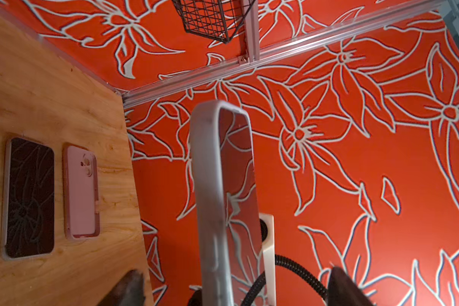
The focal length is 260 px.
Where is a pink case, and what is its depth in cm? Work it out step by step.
Pixel: (79, 159)
Edge pixels: (79, 147), (82, 238)
Size in the image = sqrt((82 - 79)**2 + (238 - 147)**2) = 91 px
True size ~ 15.1 cm
Distance from the camera = focal length * true size / size in the image = 260 * 15.1 / 91 = 43.1 cm
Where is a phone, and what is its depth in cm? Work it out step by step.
Pixel: (28, 204)
Edge pixels: (27, 256), (28, 140)
Size in the image = sqrt((28 - 27)**2 + (256 - 140)**2) = 116 px
True size ~ 14.6 cm
Distance from the camera = focal length * true size / size in the image = 260 * 14.6 / 116 = 32.7 cm
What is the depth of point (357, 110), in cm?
70.3
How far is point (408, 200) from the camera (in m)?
0.643
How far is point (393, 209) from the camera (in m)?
0.644
